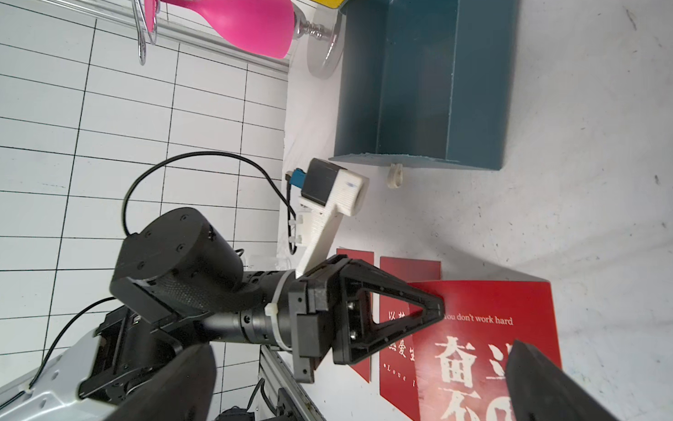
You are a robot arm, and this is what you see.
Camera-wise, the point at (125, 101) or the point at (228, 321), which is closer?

the point at (228, 321)

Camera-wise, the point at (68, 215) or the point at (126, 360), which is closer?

the point at (126, 360)

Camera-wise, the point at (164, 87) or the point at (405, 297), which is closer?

the point at (405, 297)

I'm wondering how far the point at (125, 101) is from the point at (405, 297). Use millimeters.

about 801 mm

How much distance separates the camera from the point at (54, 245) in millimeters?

about 680 mm

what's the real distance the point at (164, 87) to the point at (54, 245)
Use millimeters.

about 394 mm

